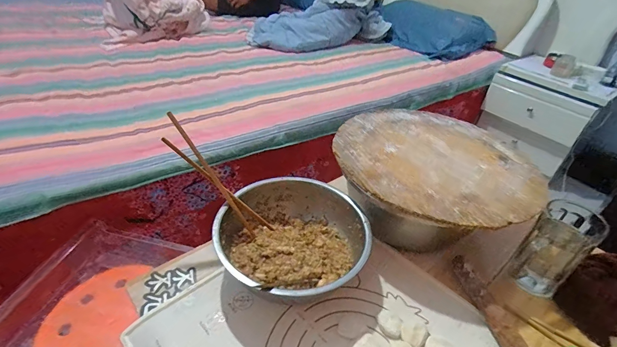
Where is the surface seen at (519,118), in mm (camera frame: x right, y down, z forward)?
(1018, -266, 1570)

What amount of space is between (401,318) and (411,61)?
1358mm

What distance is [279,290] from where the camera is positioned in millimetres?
400

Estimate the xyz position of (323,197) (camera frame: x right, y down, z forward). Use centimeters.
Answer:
(2.7, 4.4, 59.7)

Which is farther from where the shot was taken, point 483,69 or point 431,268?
point 483,69

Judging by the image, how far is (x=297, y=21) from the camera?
1583mm

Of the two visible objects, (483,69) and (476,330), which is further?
(483,69)

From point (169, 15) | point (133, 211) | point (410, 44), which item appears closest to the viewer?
point (133, 211)

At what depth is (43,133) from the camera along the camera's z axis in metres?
0.78

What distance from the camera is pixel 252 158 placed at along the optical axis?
0.97 meters

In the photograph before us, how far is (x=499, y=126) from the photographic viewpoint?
1.65 m

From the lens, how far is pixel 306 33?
1.53 metres

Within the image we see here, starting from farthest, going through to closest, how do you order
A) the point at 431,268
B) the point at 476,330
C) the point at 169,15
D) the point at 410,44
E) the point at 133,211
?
the point at 410,44 > the point at 169,15 > the point at 133,211 > the point at 431,268 > the point at 476,330

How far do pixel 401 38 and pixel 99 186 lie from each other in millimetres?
1628

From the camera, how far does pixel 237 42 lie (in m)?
1.50

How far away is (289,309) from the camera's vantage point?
0.46m

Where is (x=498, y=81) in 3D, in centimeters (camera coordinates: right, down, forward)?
(93.5, -45.4, 159.8)

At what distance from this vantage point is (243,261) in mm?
484

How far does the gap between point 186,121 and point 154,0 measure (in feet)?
2.59

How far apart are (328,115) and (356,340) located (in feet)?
2.46

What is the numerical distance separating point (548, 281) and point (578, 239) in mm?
78

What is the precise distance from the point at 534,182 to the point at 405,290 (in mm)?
294

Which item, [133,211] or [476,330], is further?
[133,211]
